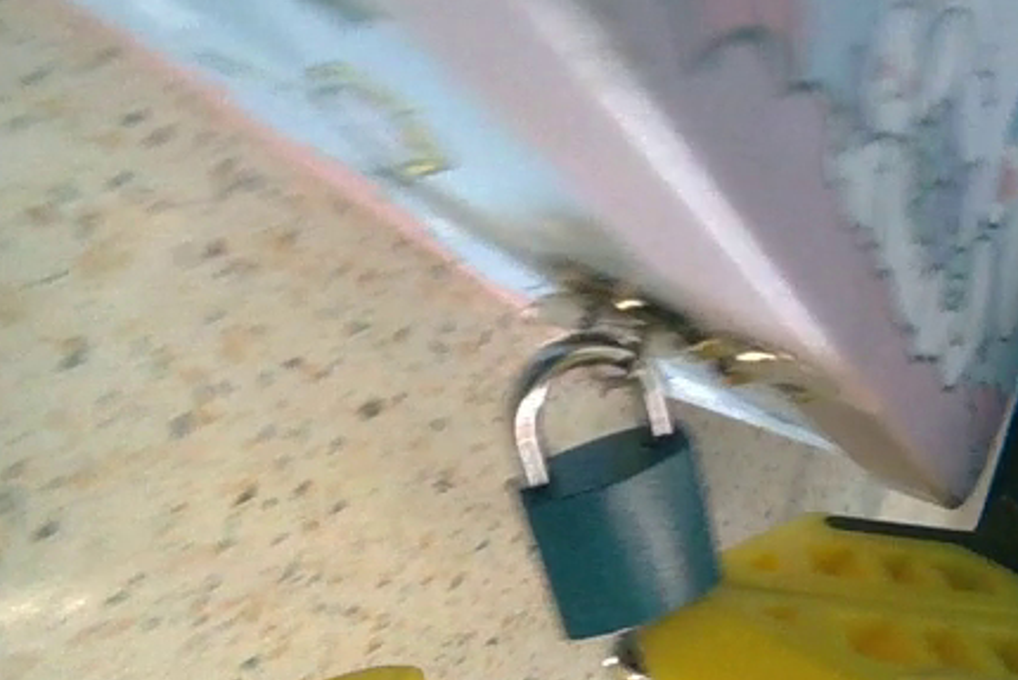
Input: How wide do my fingers need to spread to hold the padlock seen at (616, 510)? Measure in centimeters. Roughly is fine.
Output: 2 centimetres
Input: Compute the norm of the vector from the metal shackle seen at (564, 356) to the padlock seen at (616, 510). Measure in centimeters. Roughly is fine.
Output: 2 centimetres
